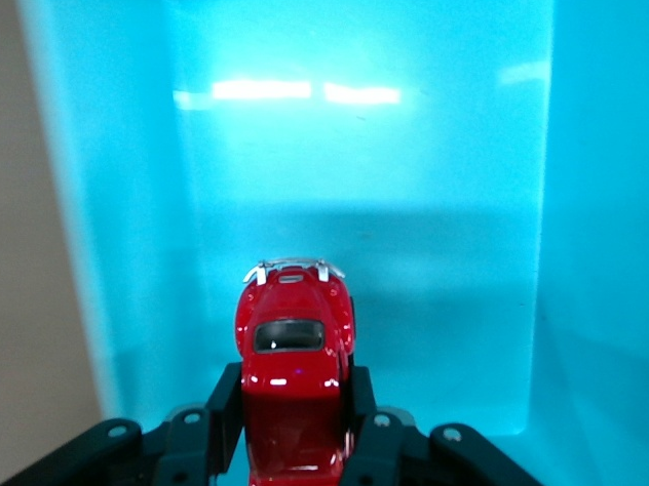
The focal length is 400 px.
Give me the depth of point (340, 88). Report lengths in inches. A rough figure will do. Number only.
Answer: 9
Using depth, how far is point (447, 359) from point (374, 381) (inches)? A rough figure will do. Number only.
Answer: 2
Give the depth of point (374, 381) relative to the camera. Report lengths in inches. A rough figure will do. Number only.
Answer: 11
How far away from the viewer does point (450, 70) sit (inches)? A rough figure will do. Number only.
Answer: 9
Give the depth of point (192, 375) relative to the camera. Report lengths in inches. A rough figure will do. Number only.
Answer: 10
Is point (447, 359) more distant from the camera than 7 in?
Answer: yes
